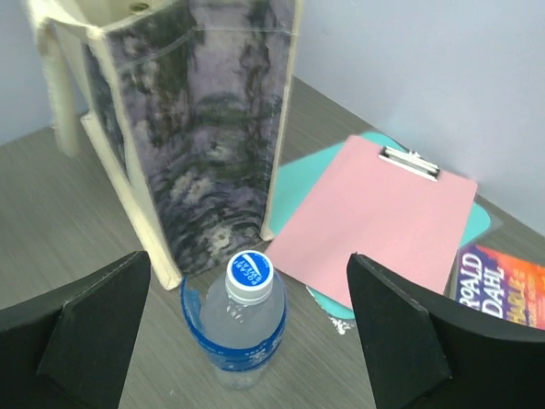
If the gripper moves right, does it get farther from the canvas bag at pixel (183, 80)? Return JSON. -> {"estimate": true}
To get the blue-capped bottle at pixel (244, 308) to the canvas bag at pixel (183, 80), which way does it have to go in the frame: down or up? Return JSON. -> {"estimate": "up"}
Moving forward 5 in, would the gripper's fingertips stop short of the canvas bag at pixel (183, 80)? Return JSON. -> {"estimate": true}
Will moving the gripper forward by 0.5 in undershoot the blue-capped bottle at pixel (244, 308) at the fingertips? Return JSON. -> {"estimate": true}
